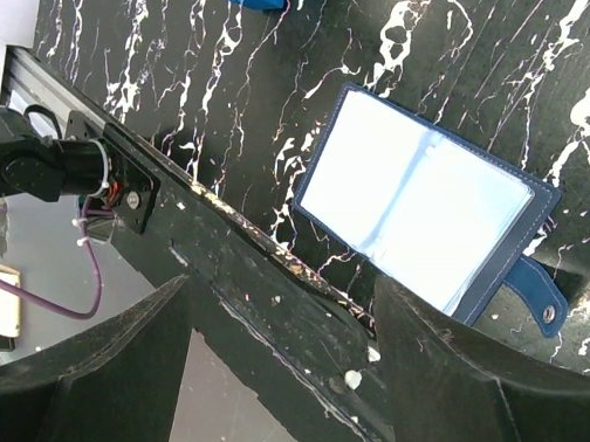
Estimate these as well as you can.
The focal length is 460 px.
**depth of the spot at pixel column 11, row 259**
Depth: 75.9 centimeters.

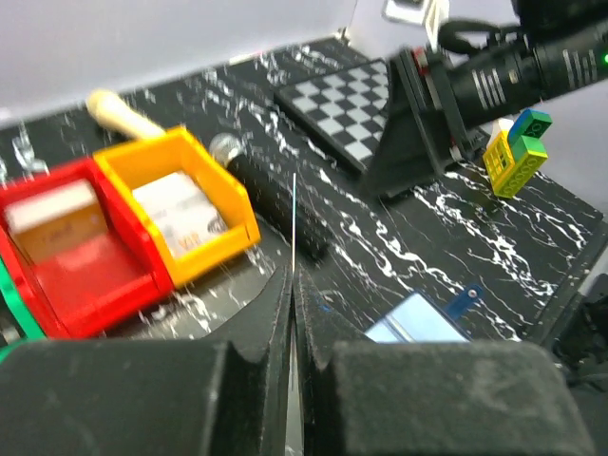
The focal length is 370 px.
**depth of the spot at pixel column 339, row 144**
Depth: 62.1 centimeters.

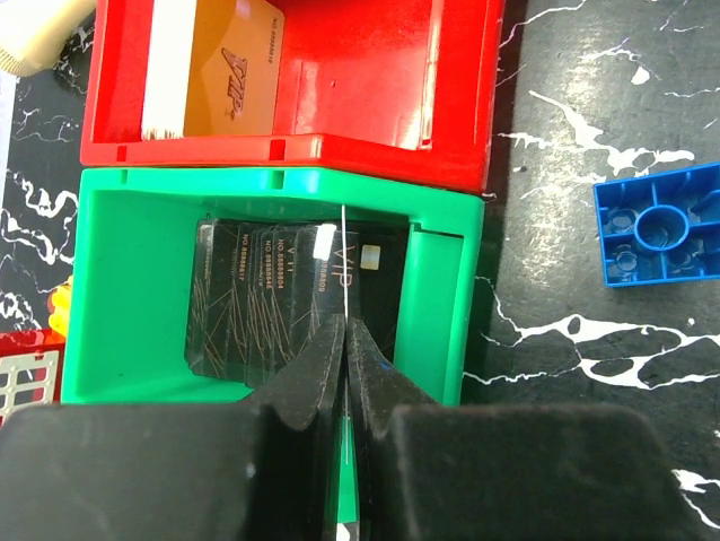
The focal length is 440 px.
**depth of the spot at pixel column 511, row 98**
Depth: 18.9 centimeters.

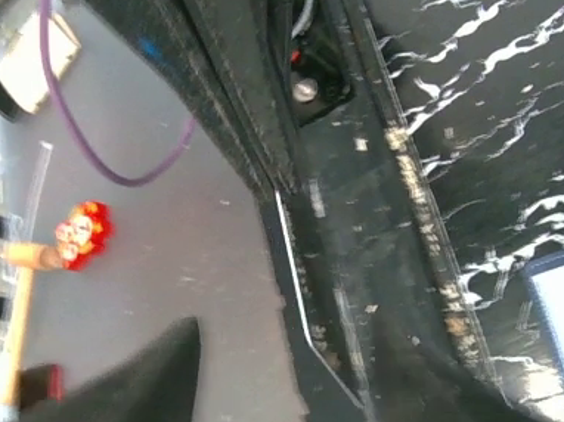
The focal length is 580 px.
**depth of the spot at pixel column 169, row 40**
Depth: 10.7 centimeters.

